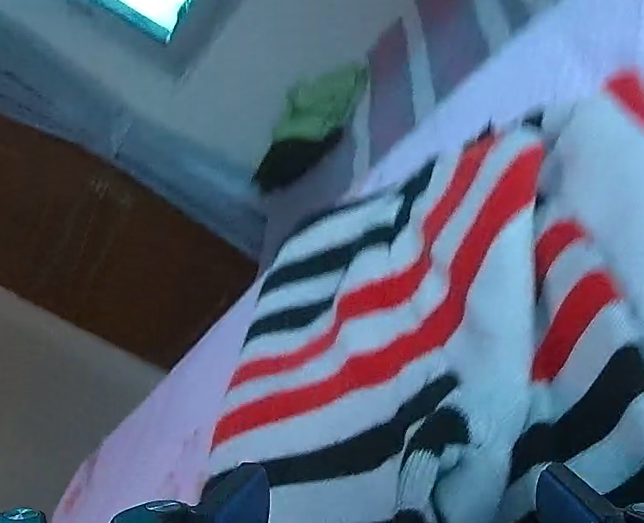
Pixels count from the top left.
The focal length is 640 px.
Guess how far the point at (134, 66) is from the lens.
1.82 m

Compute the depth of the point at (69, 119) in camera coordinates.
1.74 m

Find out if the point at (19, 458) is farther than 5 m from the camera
no

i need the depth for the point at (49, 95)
1.71 m

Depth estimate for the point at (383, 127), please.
1.27 m

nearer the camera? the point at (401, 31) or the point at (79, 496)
the point at (79, 496)

